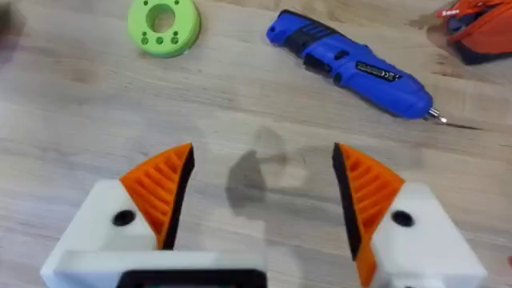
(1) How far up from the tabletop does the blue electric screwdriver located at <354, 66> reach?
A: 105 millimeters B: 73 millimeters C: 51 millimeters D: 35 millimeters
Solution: C
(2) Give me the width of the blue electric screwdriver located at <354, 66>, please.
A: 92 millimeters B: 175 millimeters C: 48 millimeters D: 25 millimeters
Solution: C
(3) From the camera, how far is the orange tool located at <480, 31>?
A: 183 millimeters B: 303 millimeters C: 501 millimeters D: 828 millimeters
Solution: B
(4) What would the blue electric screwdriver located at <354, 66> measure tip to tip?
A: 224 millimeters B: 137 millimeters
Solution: A
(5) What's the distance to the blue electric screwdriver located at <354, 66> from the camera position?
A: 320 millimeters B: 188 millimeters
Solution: A
